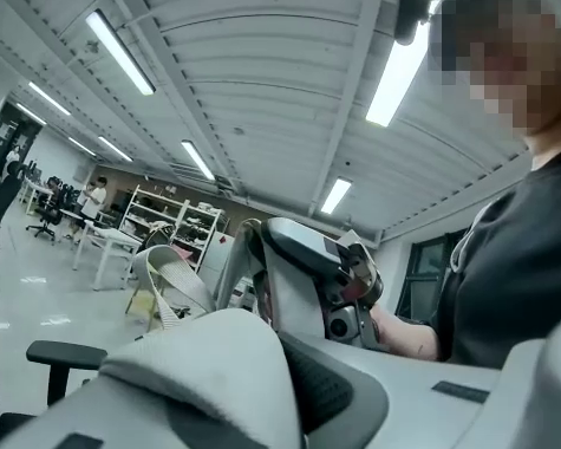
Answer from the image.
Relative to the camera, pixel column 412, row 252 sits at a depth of 11 feet.
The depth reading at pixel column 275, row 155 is 10 feet.
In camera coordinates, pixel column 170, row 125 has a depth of 10 feet.
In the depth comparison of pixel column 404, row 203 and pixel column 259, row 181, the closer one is pixel column 404, row 203.
